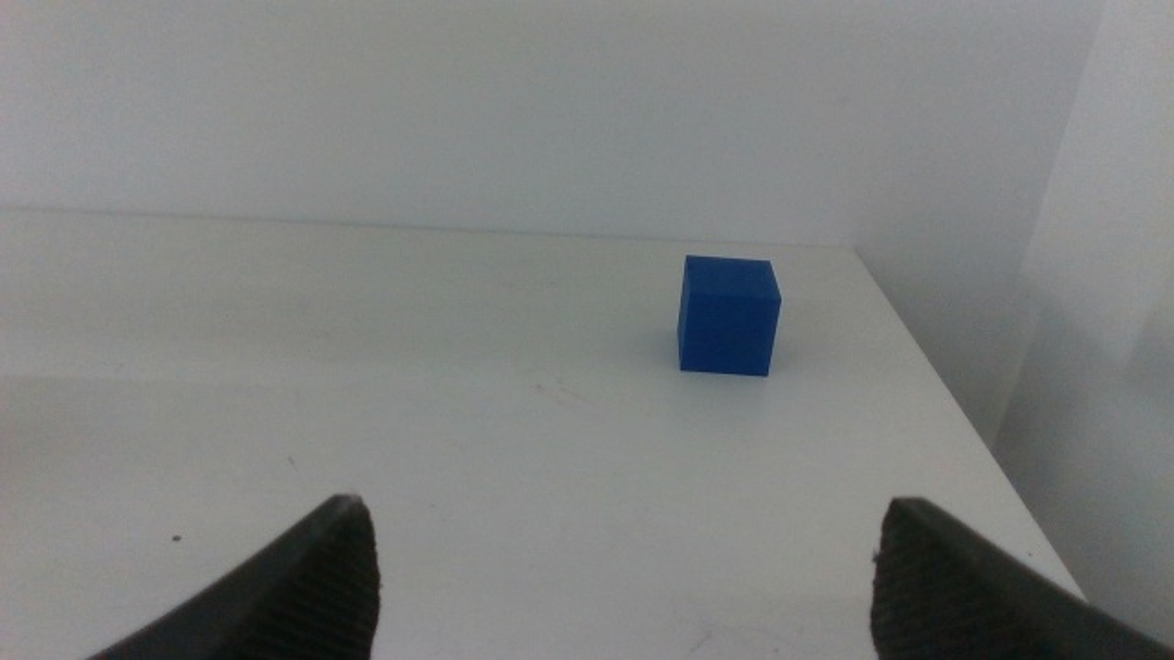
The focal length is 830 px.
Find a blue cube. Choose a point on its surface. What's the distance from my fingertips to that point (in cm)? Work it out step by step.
Where the fingertips would meet: pixel (626, 557), depth ≈ 11.9 cm
Blue cube: pixel (730, 299), depth ≈ 44.7 cm
Ahead = object depth - fingertip depth = 44.7 - 11.9 = 32.8 cm
Right of the fingertips ≈ 7.7 cm
Down from the fingertips ≈ -5.1 cm
Total distance = √(ahead² + right² + down²) = √(32.8² + 7.7² + (-5.1)²) = 34.1 cm
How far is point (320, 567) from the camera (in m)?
0.095
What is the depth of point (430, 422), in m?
0.418
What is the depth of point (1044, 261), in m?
0.616
